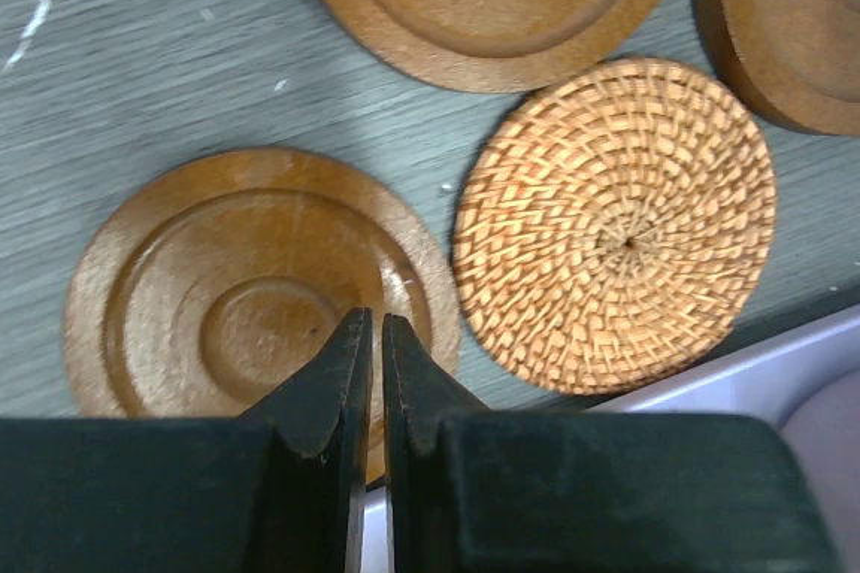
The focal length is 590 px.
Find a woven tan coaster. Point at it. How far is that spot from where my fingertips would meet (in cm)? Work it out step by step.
Where the fingertips would meet: pixel (374, 322), depth: about 14.9 cm
Woven tan coaster: pixel (615, 220), depth: about 17.6 cm
Ahead = object depth - fingertip depth = 17.6 - 14.9 = 2.7 cm
Right of the fingertips: about 7.2 cm
Down from the fingertips: about -2.8 cm
Distance = sqrt(ahead^2 + right^2 + down^2) = sqrt(2.7^2 + 7.2^2 + (-2.8)^2) = 8.2 cm
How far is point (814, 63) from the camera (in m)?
0.17
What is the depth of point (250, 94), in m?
0.15
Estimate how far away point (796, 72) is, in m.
0.17
